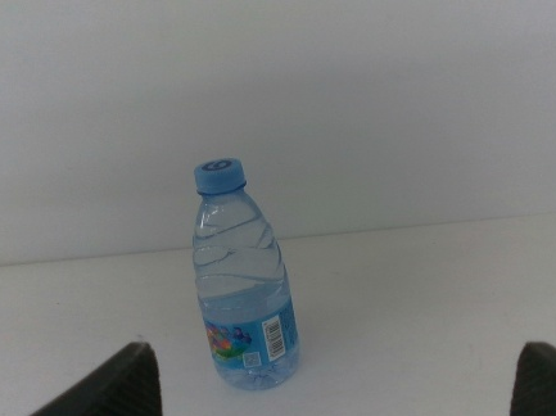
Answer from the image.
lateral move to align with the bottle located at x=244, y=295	4.9 centimeters left
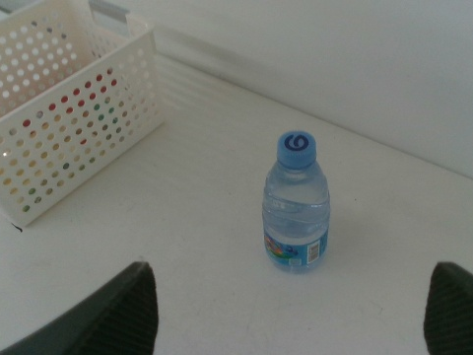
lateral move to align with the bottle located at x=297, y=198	1.7 centimeters right
